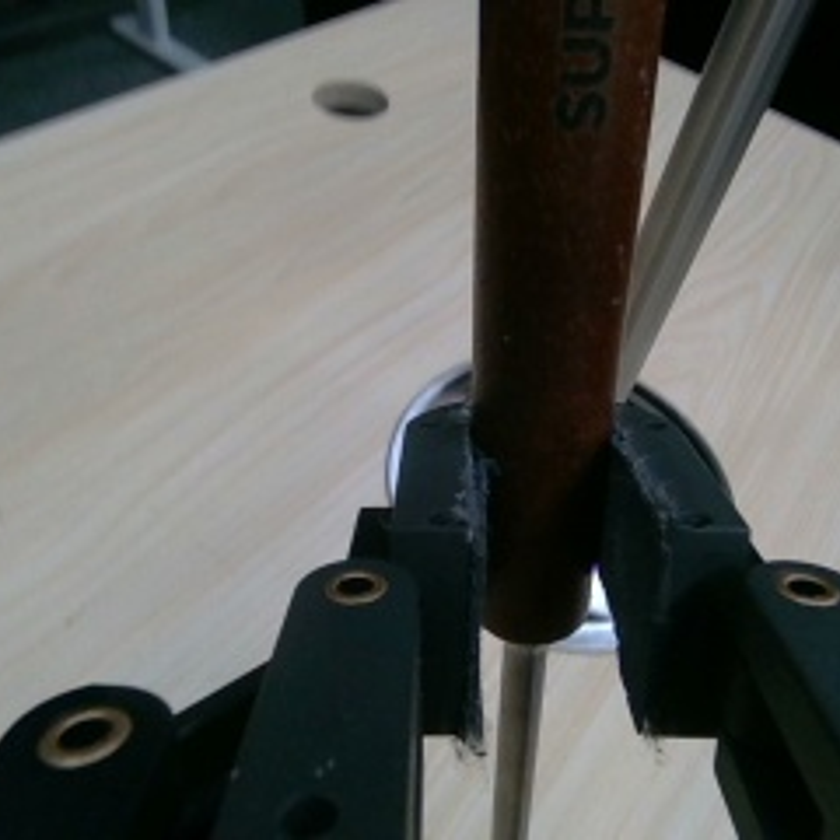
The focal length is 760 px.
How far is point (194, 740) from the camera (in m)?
0.062
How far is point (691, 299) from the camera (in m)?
0.419
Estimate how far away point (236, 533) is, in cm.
28.4
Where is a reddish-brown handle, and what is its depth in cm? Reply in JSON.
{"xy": [568, 50], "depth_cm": 7.1}
